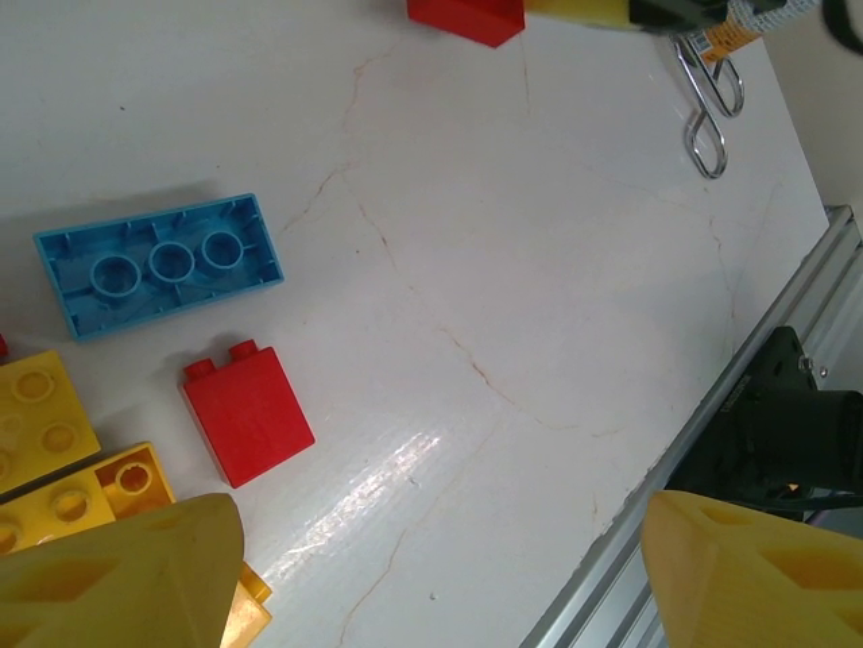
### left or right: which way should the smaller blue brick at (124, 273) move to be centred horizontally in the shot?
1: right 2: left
1

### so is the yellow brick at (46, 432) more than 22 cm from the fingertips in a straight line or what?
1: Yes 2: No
2

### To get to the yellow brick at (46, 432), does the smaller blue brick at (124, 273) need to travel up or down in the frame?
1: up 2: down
2

